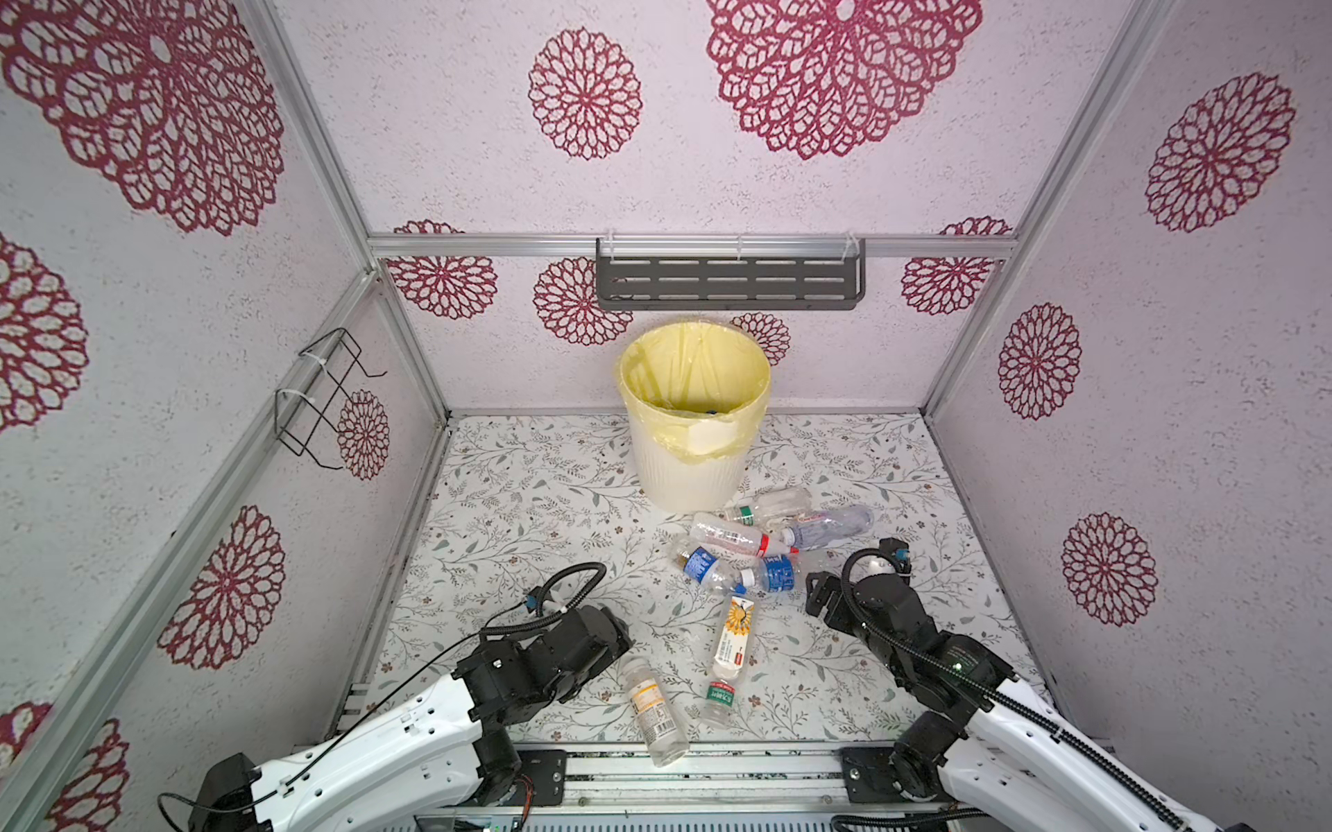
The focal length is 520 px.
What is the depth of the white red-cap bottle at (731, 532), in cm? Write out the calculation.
True size ~ 15.3 cm
Opposite edges: (691, 521), (771, 543)
Apparent size = sqrt((771 - 691)**2 + (543 - 521)**2) = 83 px
Distance from the camera = focal length * true size / apparent size = 520 * 15.3 / 83 = 95.9 cm
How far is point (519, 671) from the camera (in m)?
0.552
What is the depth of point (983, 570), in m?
0.974
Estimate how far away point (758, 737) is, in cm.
79.4
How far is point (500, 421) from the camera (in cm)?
122.4
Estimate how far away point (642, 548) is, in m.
1.009
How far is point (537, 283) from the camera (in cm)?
102.3
